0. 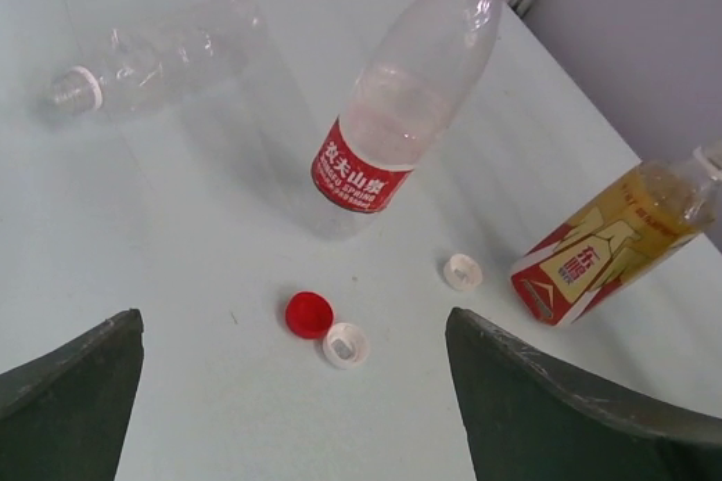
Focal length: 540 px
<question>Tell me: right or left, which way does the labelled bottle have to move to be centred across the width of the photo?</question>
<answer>left</answer>
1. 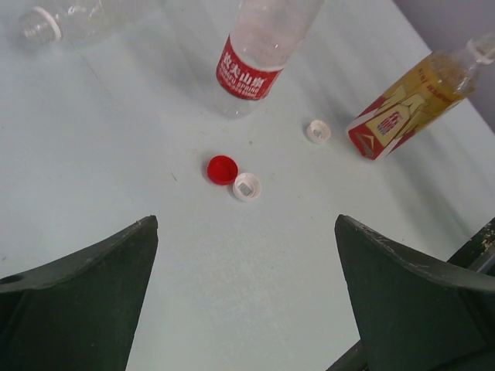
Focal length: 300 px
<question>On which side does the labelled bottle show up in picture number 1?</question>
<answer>right</answer>
